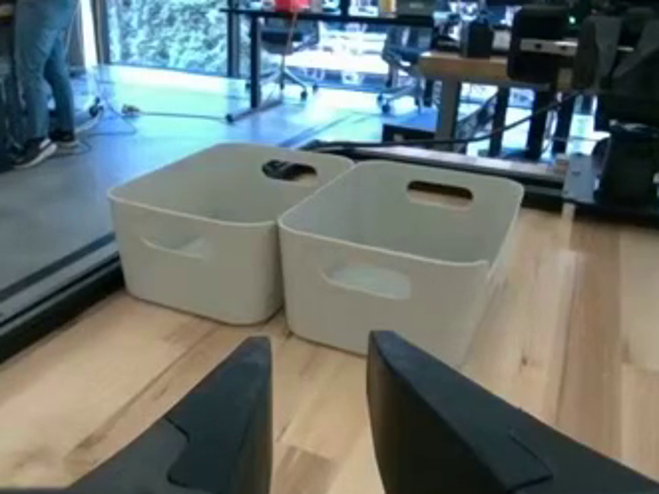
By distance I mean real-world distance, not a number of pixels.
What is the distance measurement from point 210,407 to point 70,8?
147.59 inches

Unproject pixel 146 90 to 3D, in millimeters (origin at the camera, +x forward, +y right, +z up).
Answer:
(4818, -1408, 1196)

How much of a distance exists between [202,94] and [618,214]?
14.232 feet

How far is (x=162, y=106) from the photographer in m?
4.760

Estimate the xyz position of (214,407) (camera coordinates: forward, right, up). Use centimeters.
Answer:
(7.6, -1.4, -1.9)

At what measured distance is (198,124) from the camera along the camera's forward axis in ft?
14.815

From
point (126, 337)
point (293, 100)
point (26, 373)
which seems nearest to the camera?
point (26, 373)

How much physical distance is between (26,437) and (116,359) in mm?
84

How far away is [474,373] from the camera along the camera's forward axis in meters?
0.426

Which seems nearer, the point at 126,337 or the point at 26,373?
the point at 26,373

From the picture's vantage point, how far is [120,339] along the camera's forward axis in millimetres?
431

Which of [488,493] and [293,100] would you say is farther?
[293,100]

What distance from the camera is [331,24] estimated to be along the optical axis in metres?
3.514

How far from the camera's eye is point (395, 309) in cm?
40.6

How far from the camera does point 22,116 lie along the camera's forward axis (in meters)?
3.465

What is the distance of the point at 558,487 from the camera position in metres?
0.061

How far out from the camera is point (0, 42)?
343.8 centimetres

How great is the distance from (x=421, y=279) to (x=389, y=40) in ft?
11.063

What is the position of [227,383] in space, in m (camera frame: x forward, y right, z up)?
(0.084, -0.014, -0.018)

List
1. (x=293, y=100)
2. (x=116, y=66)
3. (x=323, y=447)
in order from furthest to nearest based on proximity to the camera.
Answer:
(x=116, y=66), (x=293, y=100), (x=323, y=447)

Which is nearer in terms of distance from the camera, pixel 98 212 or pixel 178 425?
pixel 178 425

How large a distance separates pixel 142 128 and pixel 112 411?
4398 millimetres

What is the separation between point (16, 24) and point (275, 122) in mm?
1606
